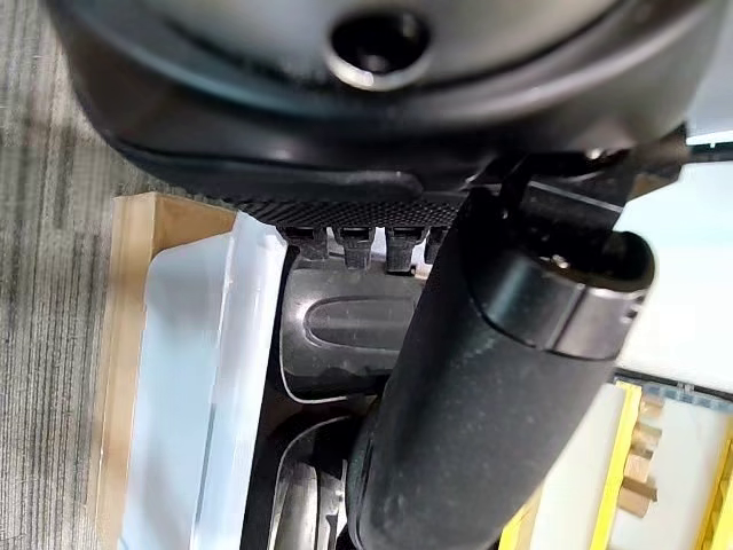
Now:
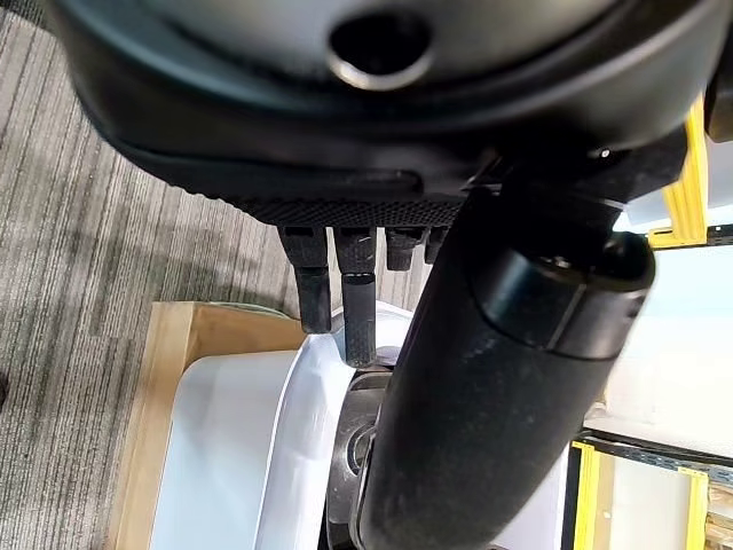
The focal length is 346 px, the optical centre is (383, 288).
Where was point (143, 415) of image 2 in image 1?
[117, 306]
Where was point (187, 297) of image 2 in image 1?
[148, 191]
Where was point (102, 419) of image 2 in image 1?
[77, 312]
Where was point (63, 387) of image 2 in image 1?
[34, 278]
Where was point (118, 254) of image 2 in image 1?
[73, 144]
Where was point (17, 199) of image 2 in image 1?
out of view
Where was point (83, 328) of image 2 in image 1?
[46, 220]
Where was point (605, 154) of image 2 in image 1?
on the gripper
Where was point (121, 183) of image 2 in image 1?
hidden
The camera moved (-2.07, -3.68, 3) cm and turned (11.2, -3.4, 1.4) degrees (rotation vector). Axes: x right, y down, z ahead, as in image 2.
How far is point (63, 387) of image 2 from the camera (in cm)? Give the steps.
Match in image 1: (34, 278)
Lens distortion: small
Corrected for the turn = (34, 278) rotated by (-11.2, 3.4, -1.4) degrees = (69, 353)
Shift in y = 353 − 387 = -34 px
Pixels from centre = 353 − 288 = 65 px
Depth = (focal length × move down − pixels from centre × move ahead) / shift = (346 × (-3.68) − 65 × 3) / (-34) = (-1273.28 − 195) / (-34) = -1468.28 / (-34) = 43.2 cm
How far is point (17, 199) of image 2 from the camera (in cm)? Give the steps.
Match in image 1: out of view, so can't triangulate
Depth ≈ 41.0 cm
